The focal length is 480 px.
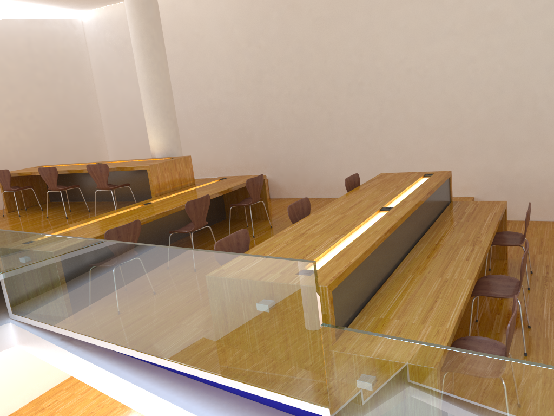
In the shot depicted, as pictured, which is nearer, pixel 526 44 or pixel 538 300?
pixel 538 300

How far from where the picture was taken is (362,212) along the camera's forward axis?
3753mm

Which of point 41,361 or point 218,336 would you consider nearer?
point 218,336

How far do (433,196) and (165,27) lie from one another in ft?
19.1

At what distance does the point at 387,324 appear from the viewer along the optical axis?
8.41ft

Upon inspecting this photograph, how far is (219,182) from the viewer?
243 inches

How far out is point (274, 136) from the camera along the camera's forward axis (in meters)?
7.61

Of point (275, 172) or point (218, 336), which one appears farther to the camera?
point (275, 172)

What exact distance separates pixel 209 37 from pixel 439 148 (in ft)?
13.3

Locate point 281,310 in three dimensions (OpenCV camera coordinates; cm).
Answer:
(2, 51, 242)

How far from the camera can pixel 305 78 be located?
710cm

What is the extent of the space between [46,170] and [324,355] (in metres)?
5.20

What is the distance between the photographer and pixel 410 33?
20.4 ft

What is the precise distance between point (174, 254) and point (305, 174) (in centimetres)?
489

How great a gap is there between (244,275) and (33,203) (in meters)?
6.42

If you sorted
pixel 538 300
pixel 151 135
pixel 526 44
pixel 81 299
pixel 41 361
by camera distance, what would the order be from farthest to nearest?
pixel 41 361
pixel 151 135
pixel 526 44
pixel 538 300
pixel 81 299

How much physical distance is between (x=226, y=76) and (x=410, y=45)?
2.98 metres

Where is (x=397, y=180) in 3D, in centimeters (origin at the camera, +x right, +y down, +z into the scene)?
(122, -28, 485)

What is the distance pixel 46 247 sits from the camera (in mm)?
3587

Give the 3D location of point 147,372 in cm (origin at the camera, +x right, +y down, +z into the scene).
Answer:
(-91, 116, 340)

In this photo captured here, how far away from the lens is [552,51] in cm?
551

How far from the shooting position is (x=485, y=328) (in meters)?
3.59

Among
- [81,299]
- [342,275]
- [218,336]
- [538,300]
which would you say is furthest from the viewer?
[538,300]
